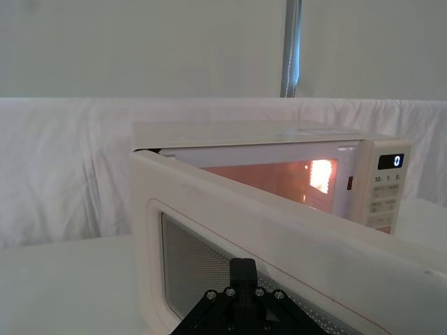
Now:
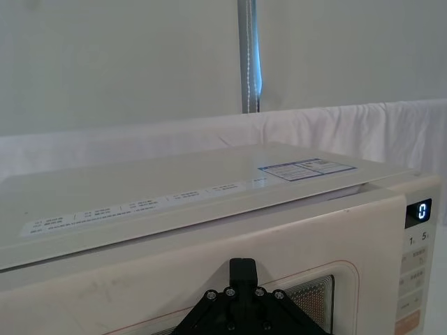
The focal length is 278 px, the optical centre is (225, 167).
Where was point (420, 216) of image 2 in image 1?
[395, 164]
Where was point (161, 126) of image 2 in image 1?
[224, 100]
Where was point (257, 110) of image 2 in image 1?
[293, 96]
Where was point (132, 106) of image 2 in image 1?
[194, 85]
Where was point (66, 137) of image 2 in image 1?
[160, 101]
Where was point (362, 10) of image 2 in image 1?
[394, 18]
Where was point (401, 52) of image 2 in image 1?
[426, 58]
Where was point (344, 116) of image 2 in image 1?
[364, 107]
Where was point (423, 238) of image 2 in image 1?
[396, 178]
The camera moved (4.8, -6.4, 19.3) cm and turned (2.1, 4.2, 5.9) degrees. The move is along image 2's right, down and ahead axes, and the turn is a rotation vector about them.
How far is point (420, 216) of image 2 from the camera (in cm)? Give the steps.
Match in image 1: (395, 164)
Lens distortion: small
Without the rotation = (395, 164) rotated by (-2.1, -4.2, -5.9) degrees = (367, 158)
Disparity in y = 158 - 216 = -58 px
Pixels from centre = 158 - 167 = -9 px
Depth = (focal length * move down - pixels from centre * move ahead) / disparity = (278 * (-6.4) - (-9) * 19.3) / (-58) = (-1779.2 - (-173.7)) / (-58) = -1605.5 / (-58) = 27.7 cm
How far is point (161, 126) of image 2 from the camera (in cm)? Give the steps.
Match in image 1: (224, 100)
Lens distortion: small
Without the rotation = (224, 100) rotated by (-2.1, -4.2, -5.9) degrees = (197, 112)
Disparity in x = 197 - 161 = 36 px
Pixels from centre = 197 - 225 = -28 px
Depth = (focal length * move right - pixels from centre * move ahead) / disparity = (278 * 4.8 - (-28) * 19.3) / 36 = (1334.4 - (-540.4)) / 36 = 1874.8 / 36 = 52.1 cm
